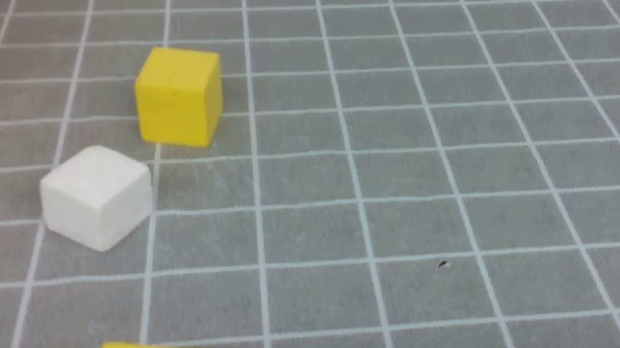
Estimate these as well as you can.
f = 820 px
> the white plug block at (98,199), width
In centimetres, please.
4.6 cm
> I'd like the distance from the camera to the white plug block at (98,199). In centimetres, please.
35.7 cm
